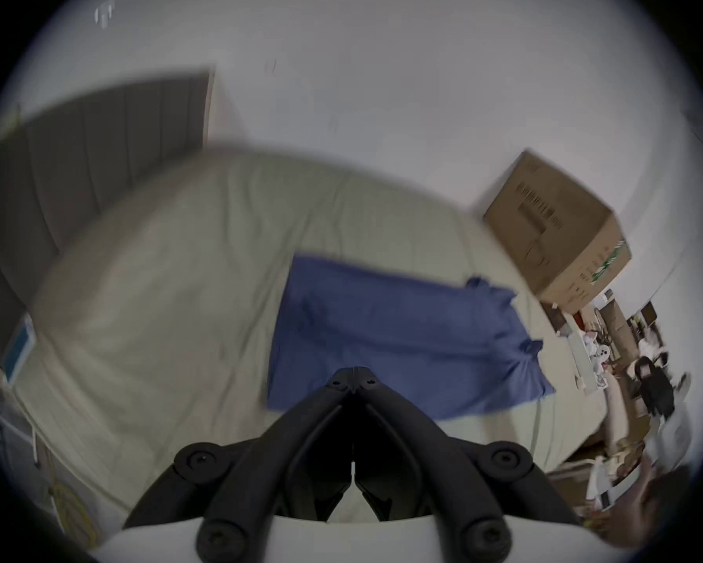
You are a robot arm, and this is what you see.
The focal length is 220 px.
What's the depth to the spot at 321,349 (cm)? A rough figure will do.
31
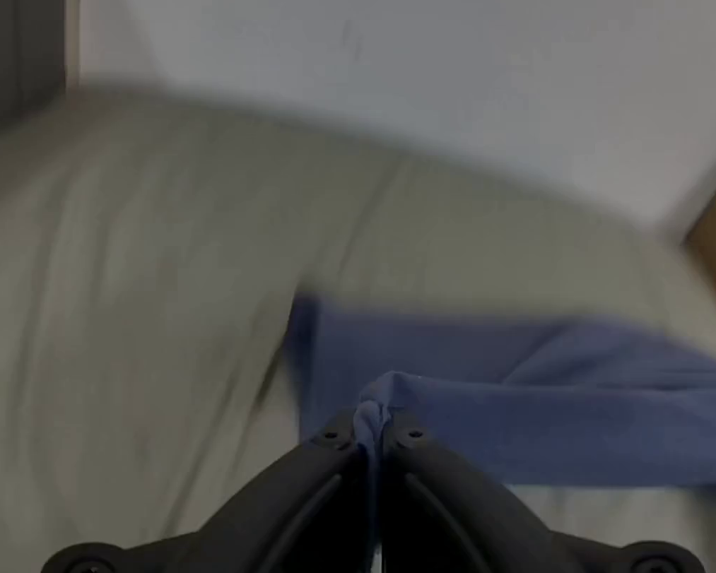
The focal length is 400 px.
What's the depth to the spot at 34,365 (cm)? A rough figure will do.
24
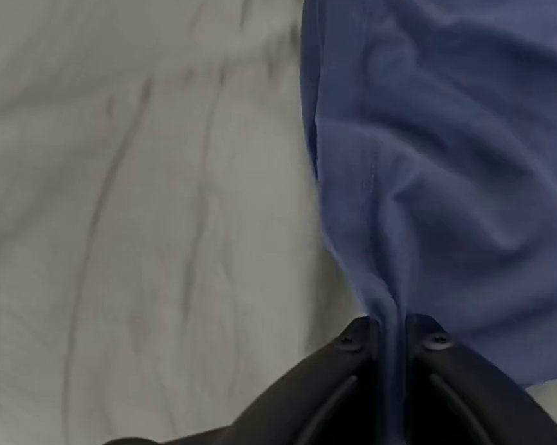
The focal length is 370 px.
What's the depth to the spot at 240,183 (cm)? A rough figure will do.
16
